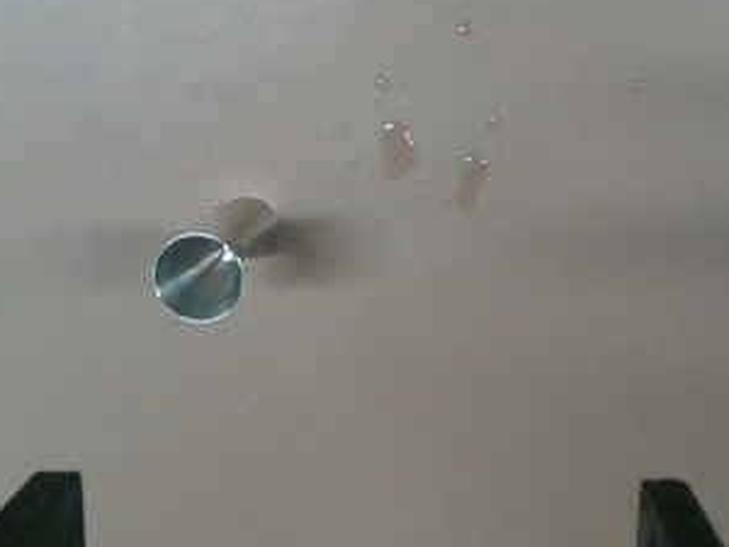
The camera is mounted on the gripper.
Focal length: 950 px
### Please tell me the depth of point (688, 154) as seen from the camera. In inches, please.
22 in

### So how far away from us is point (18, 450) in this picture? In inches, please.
26 in

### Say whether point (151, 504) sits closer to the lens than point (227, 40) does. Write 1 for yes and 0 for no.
0

